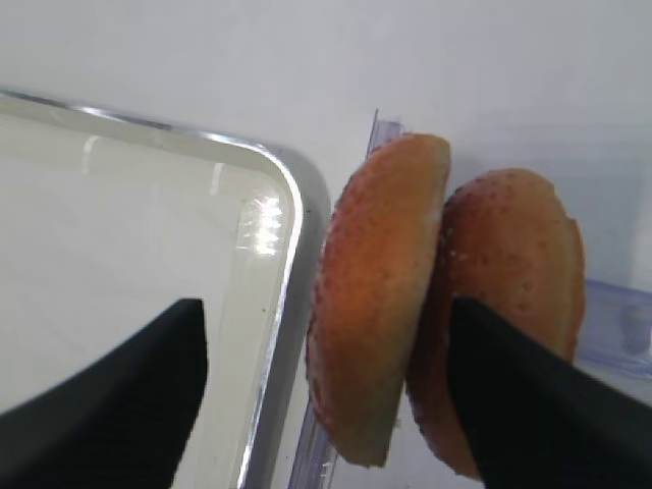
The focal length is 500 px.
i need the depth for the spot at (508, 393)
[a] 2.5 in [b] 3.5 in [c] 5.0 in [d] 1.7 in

[b] 3.5 in

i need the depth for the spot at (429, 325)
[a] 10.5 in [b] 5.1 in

[b] 5.1 in

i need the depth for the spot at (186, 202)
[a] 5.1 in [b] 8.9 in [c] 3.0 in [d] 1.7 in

[b] 8.9 in

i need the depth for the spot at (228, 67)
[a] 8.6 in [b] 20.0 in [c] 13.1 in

[a] 8.6 in

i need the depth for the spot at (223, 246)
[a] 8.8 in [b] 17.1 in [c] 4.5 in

[a] 8.8 in

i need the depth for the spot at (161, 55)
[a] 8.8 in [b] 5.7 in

[a] 8.8 in

